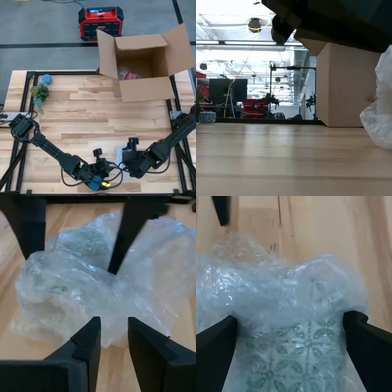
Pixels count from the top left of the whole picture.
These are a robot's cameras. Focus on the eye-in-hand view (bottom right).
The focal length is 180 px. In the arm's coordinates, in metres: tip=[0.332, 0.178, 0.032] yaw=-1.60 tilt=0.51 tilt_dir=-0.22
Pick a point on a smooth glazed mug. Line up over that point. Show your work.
Smooth glazed mug: pixel (288, 354)
Going straight down, the gripper lands at: (292, 324)
Offset right in the image ≈ -0.002 m
Offset up in the image ≈ -0.018 m
Image right, in the arm's axes = (cos(yaw), sin(yaw)) = (cos(-1.60), sin(-1.60)) = (-0.029, -1.000)
Image up, in the arm's axes = (-sin(yaw), cos(yaw)) = (1.000, -0.029)
Move = offset right × image right + offset up × image up = -0.002 × (-0.029, -1.000) + (-0.018) × (1.000, -0.029) = (-0.018, 0.003) m
Target = tip + move = (0.332, 0.178) + (-0.018, 0.003) = (0.314, 0.181) m
Distance to move = √((-0.018)² + 0.003²) = 0.018 m
Lined up to begin with (within 0.02 m)? 0.018 < 0.02, so yes
